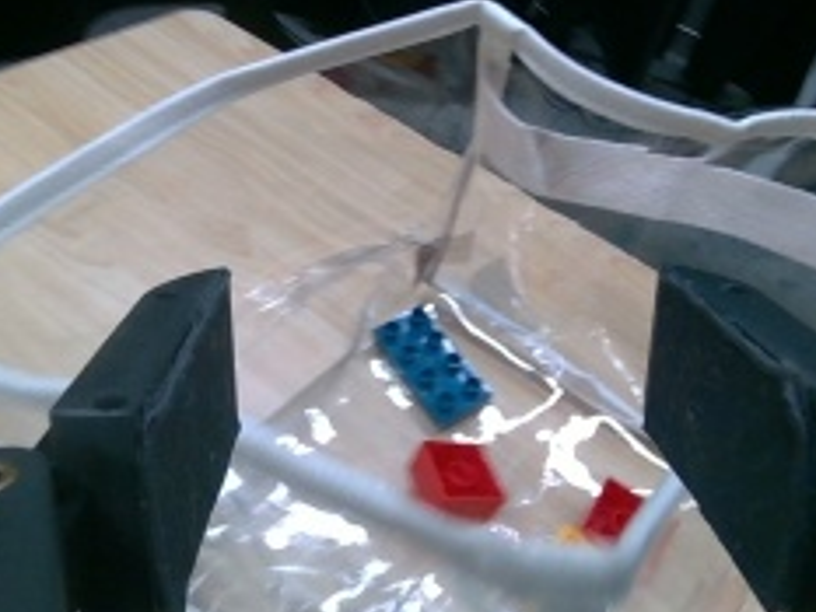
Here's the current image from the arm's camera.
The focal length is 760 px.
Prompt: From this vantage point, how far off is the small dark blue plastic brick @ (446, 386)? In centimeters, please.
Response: 37.7

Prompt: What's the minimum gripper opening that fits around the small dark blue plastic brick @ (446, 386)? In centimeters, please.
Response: 2.8

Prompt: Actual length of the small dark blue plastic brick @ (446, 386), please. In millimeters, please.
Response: 62

